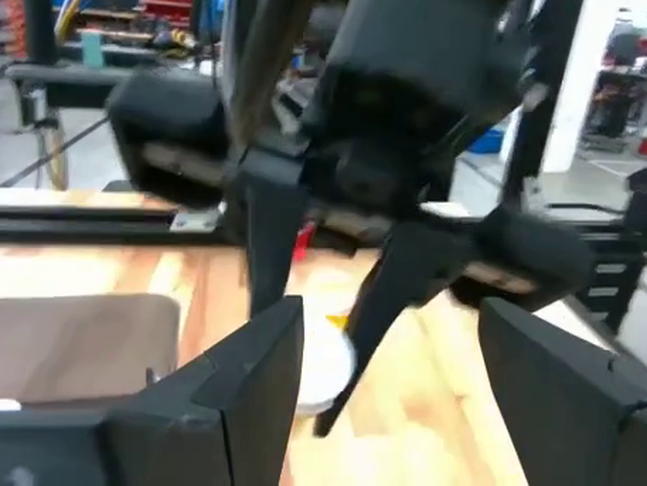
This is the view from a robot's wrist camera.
[request] Give a pixel on a white cap, and its distance along the optical axis in mm.
[reply] x=319, y=373, 135 mm
